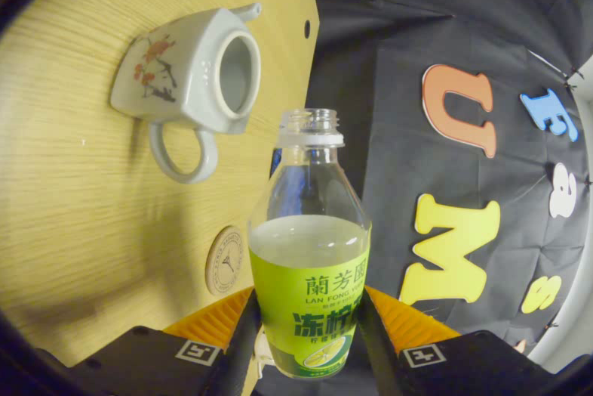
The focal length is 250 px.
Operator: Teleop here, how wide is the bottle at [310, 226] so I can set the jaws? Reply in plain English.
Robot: Roughly 5.5 cm.
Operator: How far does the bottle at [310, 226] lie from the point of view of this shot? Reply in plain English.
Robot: 10.6 cm.
